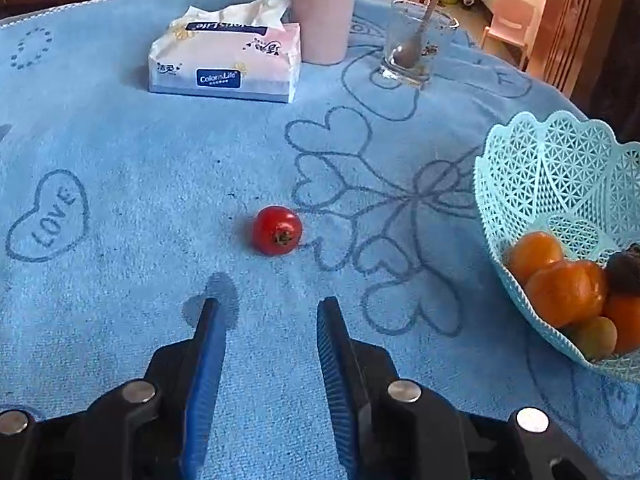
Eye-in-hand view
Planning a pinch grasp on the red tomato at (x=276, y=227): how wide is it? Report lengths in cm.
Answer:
2.8 centimeters
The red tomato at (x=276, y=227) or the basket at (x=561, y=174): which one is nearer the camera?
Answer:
The red tomato
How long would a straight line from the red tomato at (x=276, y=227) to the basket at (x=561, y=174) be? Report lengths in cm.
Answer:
23.2 centimeters
